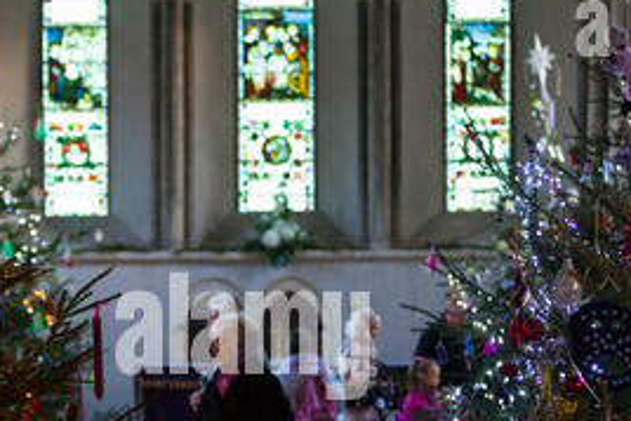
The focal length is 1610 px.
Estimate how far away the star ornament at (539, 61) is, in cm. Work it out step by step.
Edge pixels: (537, 34), (548, 96)
Actual size ~ 29.0 cm
Size in pixels = sqrt((548 - 537)**2 + (96 - 34)**2) = 63 px
Distance = focal length * actual size / size in pixels = 1610 * 29.0 / 63 = 741.1 cm
